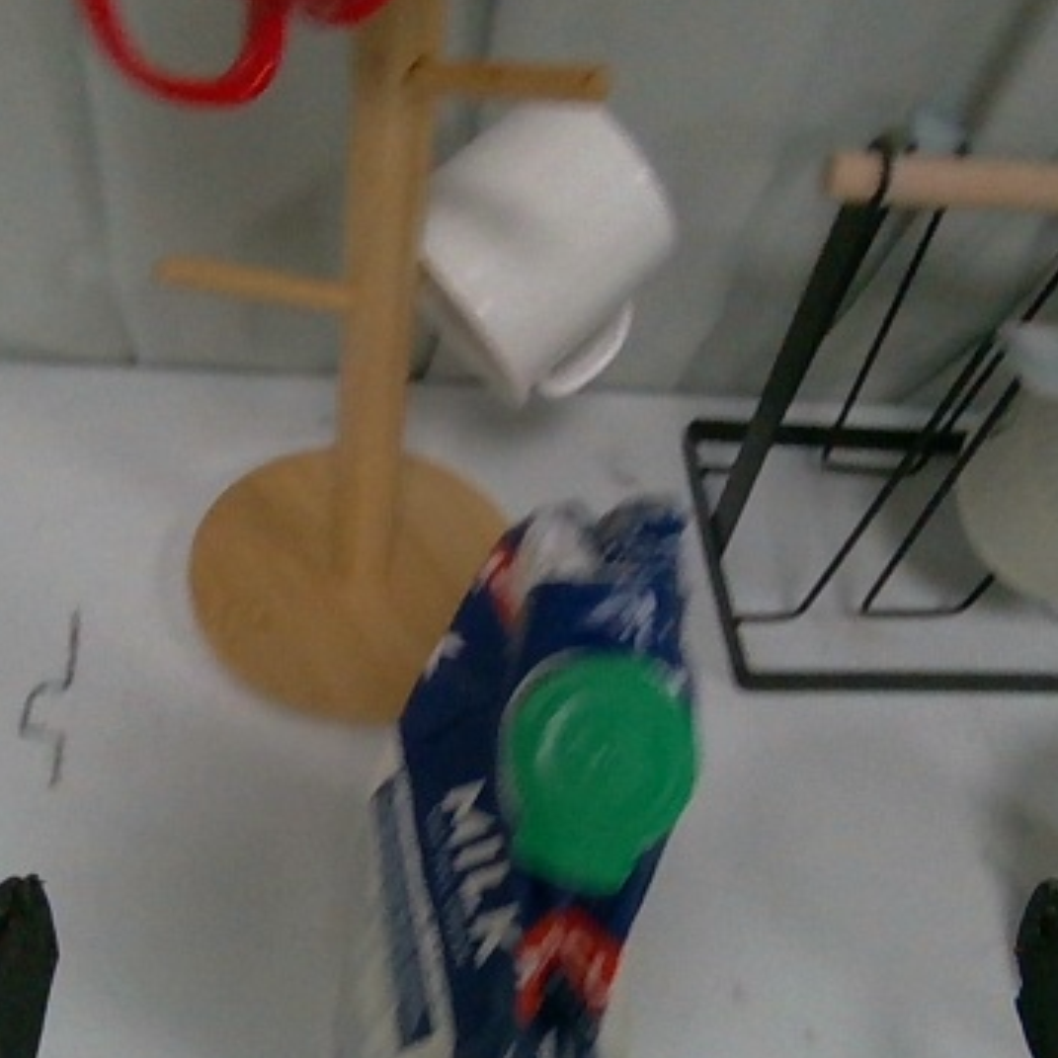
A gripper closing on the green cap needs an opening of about 30 mm.
